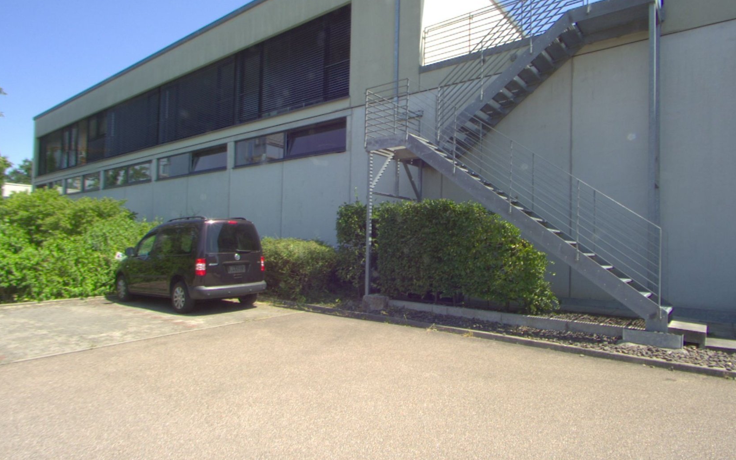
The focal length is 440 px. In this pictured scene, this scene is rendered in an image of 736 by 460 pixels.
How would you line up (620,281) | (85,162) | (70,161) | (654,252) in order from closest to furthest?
(620,281) < (654,252) < (85,162) < (70,161)

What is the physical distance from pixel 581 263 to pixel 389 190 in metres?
5.78

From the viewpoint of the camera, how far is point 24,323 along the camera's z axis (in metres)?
7.18

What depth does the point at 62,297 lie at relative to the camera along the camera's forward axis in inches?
403

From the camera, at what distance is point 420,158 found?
31.7ft

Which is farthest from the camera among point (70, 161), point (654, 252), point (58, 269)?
point (70, 161)

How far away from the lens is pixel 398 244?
8.38m

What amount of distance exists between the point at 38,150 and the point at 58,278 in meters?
26.2

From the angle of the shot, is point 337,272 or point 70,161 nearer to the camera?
point 337,272

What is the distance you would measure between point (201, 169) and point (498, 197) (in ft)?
56.7

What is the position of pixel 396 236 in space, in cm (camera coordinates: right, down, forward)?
(55, 12, 840)

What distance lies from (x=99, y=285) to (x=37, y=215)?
13182 millimetres

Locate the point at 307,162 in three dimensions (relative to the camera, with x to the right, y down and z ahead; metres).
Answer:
(-1.85, -2.00, 13.38)

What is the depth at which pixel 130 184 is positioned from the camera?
68.6ft

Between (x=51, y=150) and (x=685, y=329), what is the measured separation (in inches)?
1369

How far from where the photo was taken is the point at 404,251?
8.30m

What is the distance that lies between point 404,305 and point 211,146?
11580 mm

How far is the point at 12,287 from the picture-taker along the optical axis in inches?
373

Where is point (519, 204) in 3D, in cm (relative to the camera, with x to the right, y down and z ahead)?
(279, -45, 810)

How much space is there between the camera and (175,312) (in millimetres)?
8565

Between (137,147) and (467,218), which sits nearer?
(467,218)

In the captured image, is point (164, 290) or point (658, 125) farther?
point (164, 290)

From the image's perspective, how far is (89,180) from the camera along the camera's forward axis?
2494 centimetres
